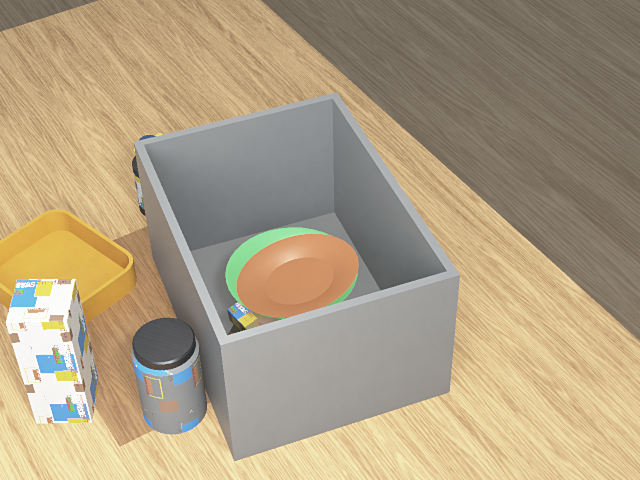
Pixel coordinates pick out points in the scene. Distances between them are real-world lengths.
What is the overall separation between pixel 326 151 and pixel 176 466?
52.2cm

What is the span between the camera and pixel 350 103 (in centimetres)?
200.1

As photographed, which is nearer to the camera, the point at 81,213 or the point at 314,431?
the point at 314,431

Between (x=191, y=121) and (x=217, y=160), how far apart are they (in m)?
0.35

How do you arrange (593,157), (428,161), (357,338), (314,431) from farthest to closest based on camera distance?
(593,157), (428,161), (314,431), (357,338)

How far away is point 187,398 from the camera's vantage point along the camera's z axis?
1.44 m

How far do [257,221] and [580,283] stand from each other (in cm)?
140.6

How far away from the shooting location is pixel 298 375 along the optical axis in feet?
4.56

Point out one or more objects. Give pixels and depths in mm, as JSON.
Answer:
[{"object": "jar", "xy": [169, 375], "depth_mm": 1402}, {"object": "tray", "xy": [67, 257], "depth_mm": 1728}]

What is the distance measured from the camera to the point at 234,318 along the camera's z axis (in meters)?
1.55

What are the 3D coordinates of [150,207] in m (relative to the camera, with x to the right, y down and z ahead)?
(-0.234, -0.045, 1.590)

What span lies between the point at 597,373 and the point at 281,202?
0.53 metres

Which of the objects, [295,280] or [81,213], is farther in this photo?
[81,213]

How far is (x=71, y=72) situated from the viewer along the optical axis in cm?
208.7

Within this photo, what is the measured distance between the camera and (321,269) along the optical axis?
61.22 inches

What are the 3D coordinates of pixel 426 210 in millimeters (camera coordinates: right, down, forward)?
(166, -46, 1794)

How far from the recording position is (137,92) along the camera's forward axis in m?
2.04

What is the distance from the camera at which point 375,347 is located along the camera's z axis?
1.41m
